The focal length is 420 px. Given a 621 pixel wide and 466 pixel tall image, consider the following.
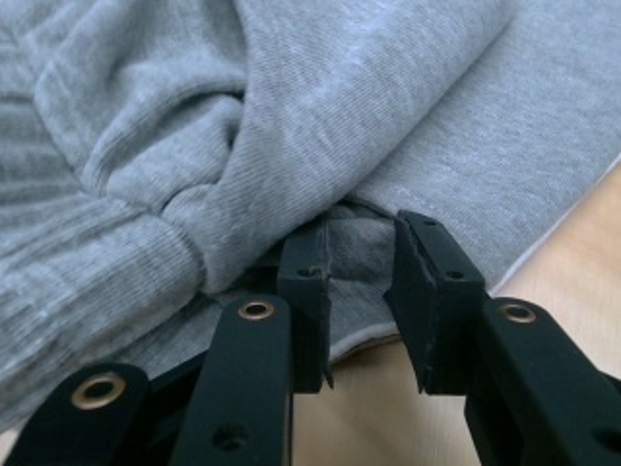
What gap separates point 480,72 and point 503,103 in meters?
0.016

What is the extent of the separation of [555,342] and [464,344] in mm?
15

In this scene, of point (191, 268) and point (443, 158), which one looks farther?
point (443, 158)

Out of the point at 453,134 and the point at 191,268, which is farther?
the point at 453,134

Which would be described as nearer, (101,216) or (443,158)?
(101,216)

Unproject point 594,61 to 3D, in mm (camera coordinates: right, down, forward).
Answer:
(97, -59, 139)

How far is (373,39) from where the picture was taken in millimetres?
99

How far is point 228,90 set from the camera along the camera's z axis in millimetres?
117

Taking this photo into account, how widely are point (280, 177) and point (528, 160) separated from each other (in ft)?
0.226

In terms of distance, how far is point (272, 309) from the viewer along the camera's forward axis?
6.8 cm

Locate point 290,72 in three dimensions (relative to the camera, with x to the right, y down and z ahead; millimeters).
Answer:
(-5, -37, 97)

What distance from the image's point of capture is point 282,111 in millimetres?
95

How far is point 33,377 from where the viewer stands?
8.2 cm

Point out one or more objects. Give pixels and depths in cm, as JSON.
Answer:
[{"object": "garment", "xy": [305, 96], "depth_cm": 9.6}]

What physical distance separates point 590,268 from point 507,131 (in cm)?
4.5

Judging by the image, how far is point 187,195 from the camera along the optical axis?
0.306 ft

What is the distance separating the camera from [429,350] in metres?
0.072

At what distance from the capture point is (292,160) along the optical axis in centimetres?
9.4
